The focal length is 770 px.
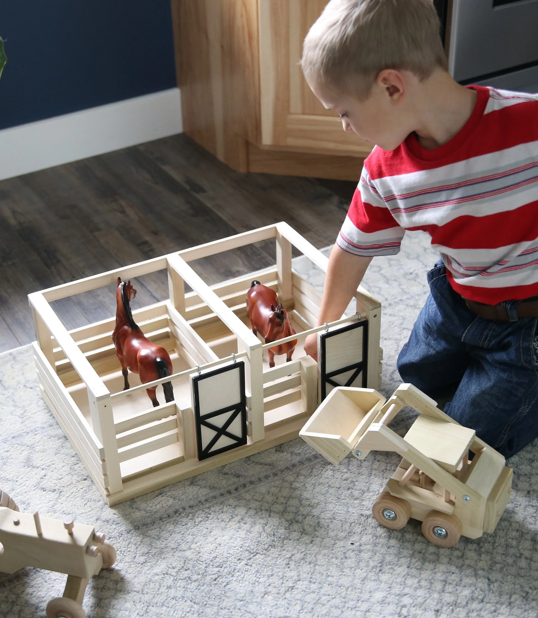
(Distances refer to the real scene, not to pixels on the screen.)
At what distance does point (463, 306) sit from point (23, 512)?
28.8 inches

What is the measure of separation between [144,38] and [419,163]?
1.40 m

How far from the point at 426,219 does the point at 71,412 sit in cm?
59

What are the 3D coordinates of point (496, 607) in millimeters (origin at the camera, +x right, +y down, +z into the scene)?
(289, 380, 982)

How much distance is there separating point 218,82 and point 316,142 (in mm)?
367

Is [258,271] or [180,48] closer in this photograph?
[258,271]

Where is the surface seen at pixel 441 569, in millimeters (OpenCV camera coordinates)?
(230, 348, 1030)

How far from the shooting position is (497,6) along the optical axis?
201 centimetres

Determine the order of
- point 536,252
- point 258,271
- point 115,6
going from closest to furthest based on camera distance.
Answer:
point 536,252, point 258,271, point 115,6

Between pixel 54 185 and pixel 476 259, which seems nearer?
pixel 476 259

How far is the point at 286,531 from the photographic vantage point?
43.0 inches

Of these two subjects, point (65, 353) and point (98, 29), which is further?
point (98, 29)

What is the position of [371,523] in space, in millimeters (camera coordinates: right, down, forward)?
(146, 305, 1098)

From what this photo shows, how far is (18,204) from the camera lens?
2.01 meters

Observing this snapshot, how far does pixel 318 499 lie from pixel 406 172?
49 cm

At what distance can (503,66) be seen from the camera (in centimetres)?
213

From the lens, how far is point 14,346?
4.96 feet

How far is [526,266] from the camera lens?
3.48 feet

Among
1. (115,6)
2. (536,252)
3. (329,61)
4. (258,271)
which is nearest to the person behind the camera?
(329,61)

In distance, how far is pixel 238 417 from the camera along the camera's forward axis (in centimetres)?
117

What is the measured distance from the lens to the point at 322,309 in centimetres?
124

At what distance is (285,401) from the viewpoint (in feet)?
4.05

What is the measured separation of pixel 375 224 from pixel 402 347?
0.37 metres
